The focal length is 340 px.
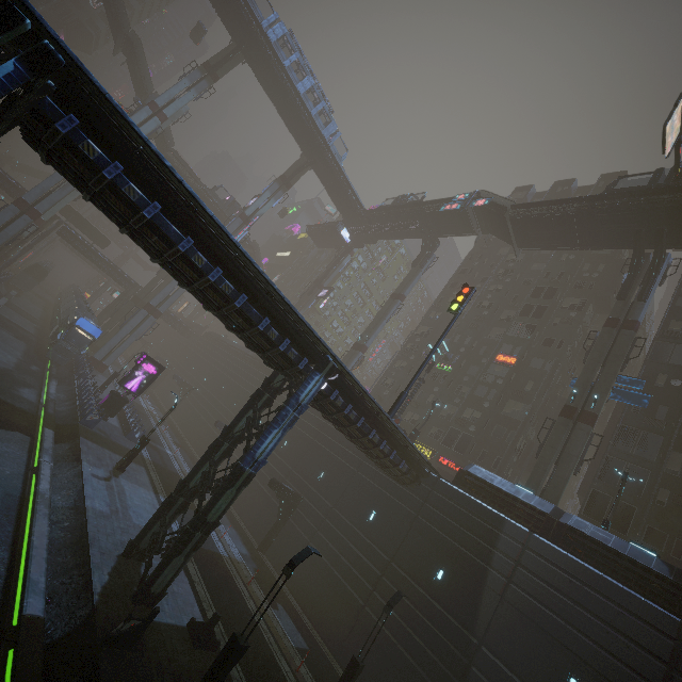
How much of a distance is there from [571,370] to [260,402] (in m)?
37.3

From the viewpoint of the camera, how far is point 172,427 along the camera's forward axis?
42.8m

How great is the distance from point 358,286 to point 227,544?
6359 centimetres

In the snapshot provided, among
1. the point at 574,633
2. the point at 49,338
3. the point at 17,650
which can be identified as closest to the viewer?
the point at 17,650

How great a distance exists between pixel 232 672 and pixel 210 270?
1532 cm

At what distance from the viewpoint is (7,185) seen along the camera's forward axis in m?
46.5

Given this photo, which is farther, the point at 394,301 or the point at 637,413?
the point at 394,301

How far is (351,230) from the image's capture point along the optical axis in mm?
58438

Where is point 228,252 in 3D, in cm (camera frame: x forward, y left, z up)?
(1318, 435, 344)

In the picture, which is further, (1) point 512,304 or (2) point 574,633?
(1) point 512,304

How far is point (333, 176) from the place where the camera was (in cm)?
5144

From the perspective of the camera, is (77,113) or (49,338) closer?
(77,113)

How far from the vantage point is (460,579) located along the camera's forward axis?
1894 cm

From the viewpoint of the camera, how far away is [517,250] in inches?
1481

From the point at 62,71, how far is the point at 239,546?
26.7 m

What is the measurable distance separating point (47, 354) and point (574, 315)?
5561cm

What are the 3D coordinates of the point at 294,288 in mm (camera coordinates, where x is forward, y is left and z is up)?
(79562, 10816, 12307)

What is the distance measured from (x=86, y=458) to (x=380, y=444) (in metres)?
17.4

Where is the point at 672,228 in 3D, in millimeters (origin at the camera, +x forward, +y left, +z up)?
(26906, -26192, 8871)

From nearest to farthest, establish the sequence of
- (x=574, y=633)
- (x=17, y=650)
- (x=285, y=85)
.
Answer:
(x=17, y=650)
(x=574, y=633)
(x=285, y=85)

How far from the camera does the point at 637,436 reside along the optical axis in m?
26.8

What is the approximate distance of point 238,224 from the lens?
48719mm

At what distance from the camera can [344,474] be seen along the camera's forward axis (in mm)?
27141
